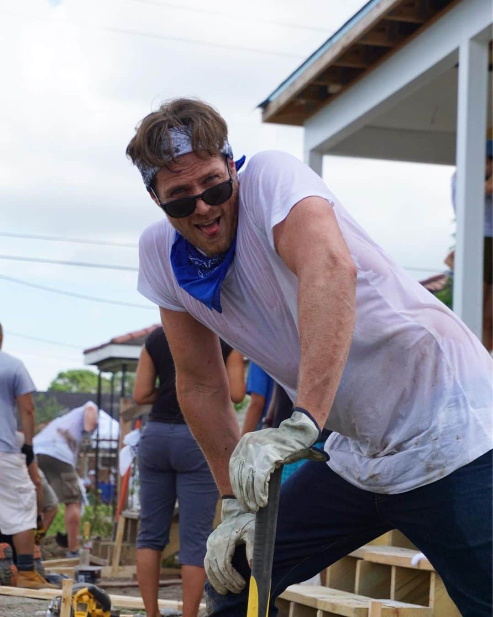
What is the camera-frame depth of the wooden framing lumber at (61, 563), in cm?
876.6
